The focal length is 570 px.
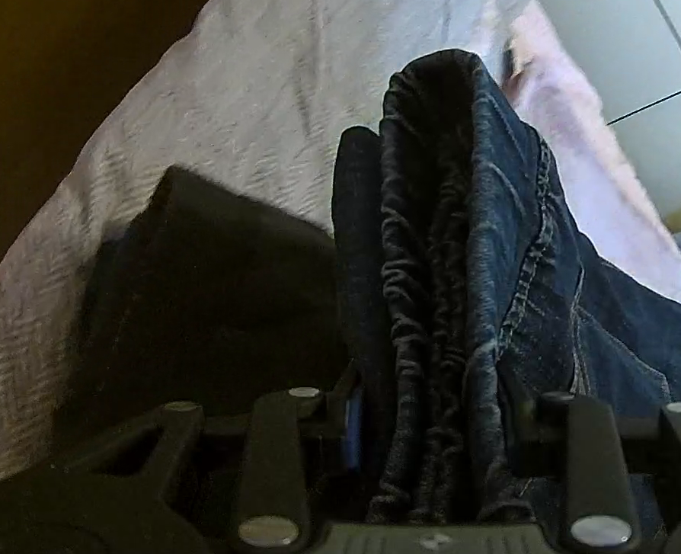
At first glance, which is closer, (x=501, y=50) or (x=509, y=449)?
(x=509, y=449)

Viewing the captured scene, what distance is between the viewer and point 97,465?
0.080 meters

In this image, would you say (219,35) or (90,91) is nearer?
(219,35)

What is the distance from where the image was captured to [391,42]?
23.20 inches

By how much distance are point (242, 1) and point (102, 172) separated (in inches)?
9.05

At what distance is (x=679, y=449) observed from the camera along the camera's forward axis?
71mm

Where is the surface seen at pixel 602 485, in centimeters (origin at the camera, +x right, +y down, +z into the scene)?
(3.4, 2.9, 6.6)

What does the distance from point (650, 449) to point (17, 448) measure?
325 mm

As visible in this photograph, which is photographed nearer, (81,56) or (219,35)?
(219,35)

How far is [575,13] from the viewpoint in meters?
1.785

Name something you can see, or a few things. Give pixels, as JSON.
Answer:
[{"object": "black garment", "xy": [203, 294]}]

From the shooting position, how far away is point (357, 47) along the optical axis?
1.803ft

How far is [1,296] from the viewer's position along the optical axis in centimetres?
32.3

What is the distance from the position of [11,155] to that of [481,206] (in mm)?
923

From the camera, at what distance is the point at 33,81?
855mm

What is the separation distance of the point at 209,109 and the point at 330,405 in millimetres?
398

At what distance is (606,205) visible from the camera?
2.569 feet

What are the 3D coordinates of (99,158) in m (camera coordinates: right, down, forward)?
(-0.186, -0.085, 0.396)
